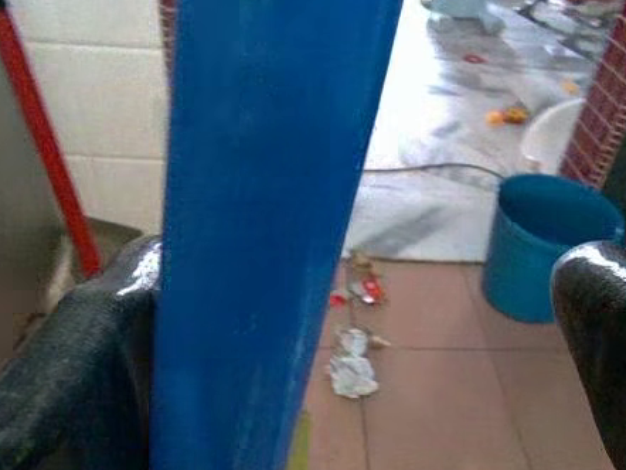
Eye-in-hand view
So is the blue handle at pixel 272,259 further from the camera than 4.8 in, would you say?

No.

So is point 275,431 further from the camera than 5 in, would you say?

No.

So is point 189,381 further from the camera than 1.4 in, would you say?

Yes.

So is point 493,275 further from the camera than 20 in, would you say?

Yes.

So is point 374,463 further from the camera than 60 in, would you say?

No.

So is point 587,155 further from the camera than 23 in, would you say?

Yes.

